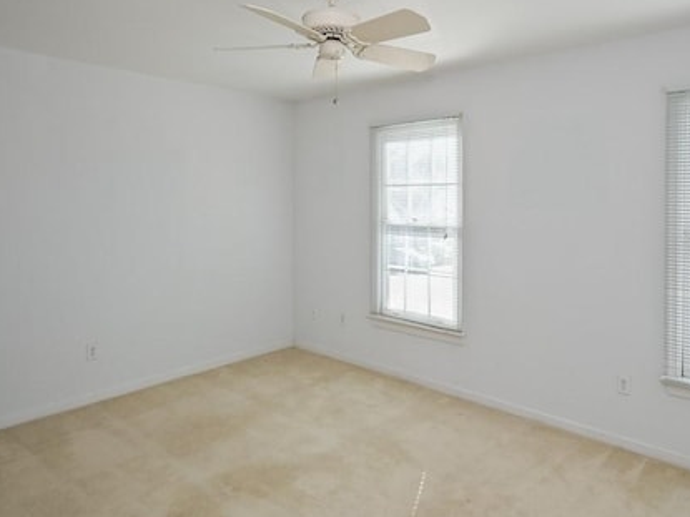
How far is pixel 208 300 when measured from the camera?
4.96 metres

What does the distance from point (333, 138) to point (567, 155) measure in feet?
7.70

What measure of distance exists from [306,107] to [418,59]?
2889mm

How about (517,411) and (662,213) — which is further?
(517,411)

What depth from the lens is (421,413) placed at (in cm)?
378

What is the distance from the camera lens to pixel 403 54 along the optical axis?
2.54 meters

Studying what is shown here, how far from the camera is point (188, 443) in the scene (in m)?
3.46

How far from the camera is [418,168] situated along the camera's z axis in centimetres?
433

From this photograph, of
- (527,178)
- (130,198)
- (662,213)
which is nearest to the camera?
(662,213)

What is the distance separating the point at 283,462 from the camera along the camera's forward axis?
10.3 ft

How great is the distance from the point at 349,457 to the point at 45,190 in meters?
2.79

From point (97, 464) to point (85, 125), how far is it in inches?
93.5

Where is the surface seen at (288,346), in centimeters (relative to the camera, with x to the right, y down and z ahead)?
(-56, 91, 558)

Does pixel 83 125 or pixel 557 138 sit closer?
pixel 557 138

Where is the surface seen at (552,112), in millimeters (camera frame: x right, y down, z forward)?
(1356, -954, 3385)

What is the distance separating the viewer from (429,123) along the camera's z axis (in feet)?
13.6

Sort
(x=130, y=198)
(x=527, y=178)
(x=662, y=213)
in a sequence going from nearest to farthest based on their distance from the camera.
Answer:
(x=662, y=213)
(x=527, y=178)
(x=130, y=198)

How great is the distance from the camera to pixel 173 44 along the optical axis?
354 cm

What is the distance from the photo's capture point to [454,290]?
4.10 m

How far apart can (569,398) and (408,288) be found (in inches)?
63.3

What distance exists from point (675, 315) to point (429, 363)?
6.36ft

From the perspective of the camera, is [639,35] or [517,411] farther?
[517,411]

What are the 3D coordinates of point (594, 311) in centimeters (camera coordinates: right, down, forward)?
(158, 34, 323)
